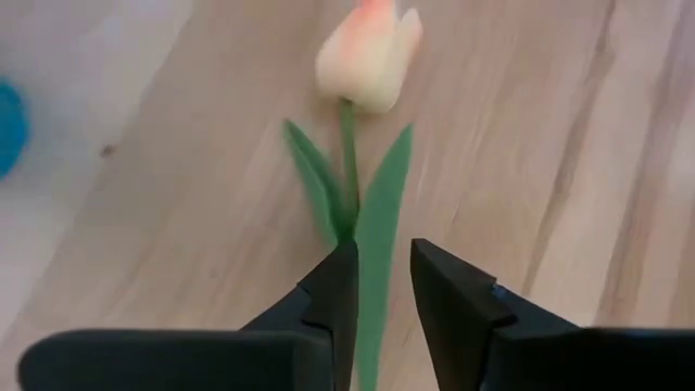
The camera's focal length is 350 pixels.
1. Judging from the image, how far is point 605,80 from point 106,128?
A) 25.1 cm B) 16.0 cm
A
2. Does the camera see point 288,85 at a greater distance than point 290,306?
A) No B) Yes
B
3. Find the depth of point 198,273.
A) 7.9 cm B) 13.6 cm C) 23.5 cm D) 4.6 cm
B
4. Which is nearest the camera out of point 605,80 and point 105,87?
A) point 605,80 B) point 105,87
B
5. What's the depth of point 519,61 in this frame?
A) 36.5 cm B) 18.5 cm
B
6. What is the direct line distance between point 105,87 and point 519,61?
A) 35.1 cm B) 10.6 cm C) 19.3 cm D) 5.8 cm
C
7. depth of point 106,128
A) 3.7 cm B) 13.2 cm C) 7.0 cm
B
